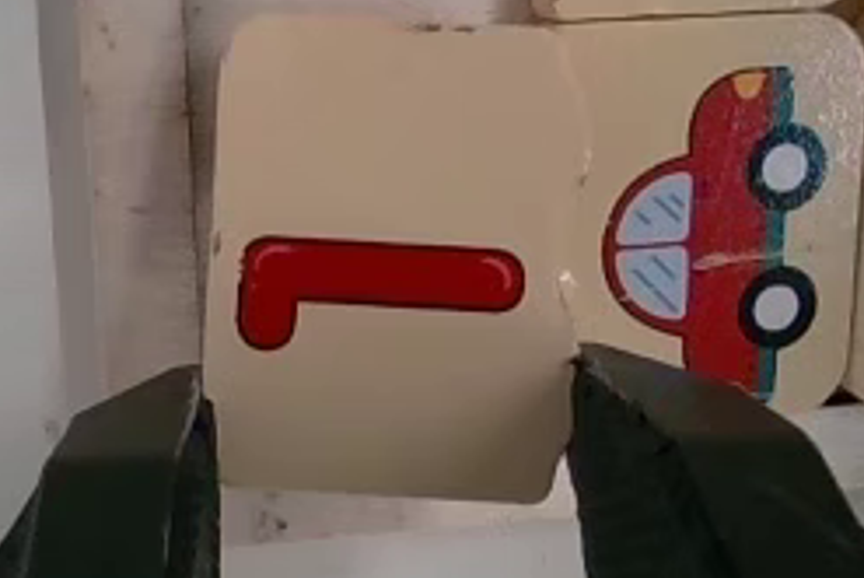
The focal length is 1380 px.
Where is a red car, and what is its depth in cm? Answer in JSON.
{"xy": [694, 232], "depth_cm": 11.5}
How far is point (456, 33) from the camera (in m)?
0.098
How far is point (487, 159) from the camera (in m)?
0.097
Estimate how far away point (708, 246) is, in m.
0.116
